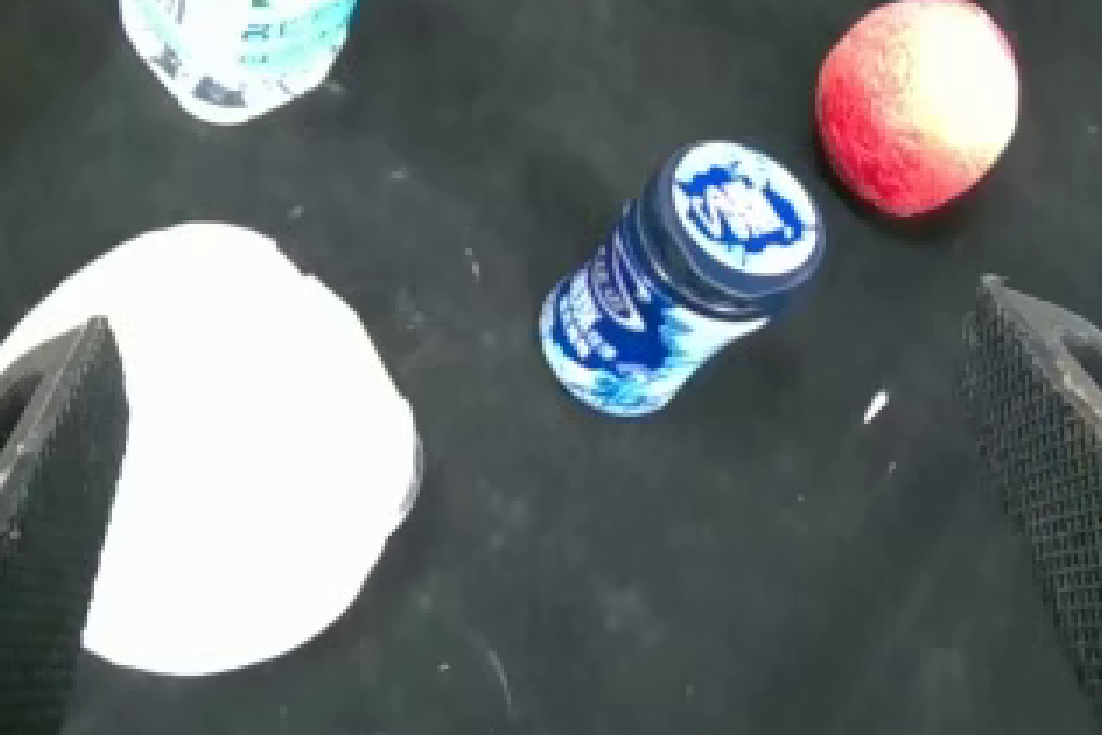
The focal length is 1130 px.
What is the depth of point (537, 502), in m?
0.318
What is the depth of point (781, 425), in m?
0.361
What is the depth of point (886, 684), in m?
0.332
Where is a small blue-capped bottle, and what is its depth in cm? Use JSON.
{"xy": [708, 253], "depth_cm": 27.7}
